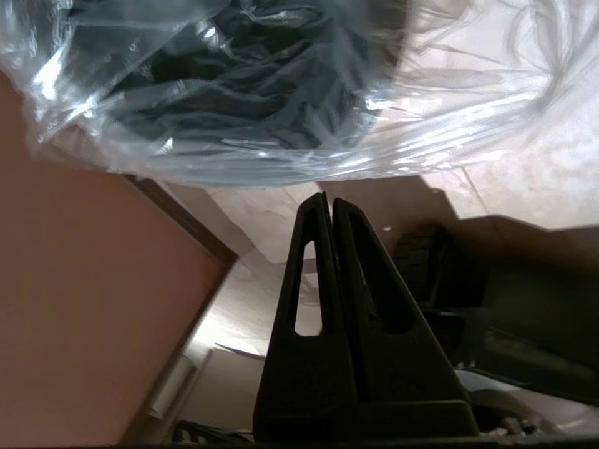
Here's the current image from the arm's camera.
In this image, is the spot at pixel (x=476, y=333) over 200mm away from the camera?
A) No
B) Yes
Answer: B
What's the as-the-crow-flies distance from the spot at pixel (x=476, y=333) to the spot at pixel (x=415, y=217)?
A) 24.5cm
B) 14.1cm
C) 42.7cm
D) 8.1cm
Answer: A
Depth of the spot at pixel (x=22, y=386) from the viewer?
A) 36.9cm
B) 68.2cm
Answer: B
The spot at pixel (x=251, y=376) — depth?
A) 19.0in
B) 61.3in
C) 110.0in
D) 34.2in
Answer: B
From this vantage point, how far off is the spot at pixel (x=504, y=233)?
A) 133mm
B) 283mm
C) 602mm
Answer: C
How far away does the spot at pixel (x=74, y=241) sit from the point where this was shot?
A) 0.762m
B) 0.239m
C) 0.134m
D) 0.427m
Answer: A
